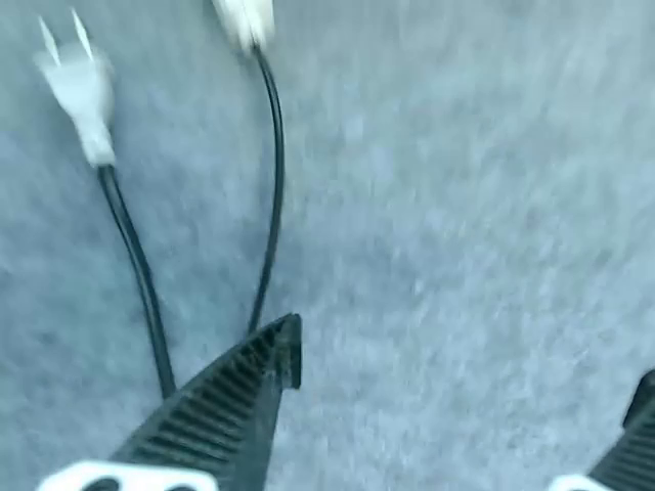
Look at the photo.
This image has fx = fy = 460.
Depth estimate for pixel (406,268), please. In centimeters, please. Answer: 17.1
What's the distance between pixel (39,382) and pixel (511,331) in centimeters? Answer: 17.5
How far does pixel (511,331) lie from the point of view of this shot in centimeters? Answer: 16.8
What's the depth to pixel (343,246) in centimeters? Answer: 17.3
What's the camera's distance to pixel (41,352) in centimeters? Answer: 17.3
what is distance between pixel (98,131) and pixel (343,246)
In centimeters, please. Answer: 10.1
Please tell me the depth of pixel (39,382) as seen from the camera. In centimeters, please. Answer: 17.2
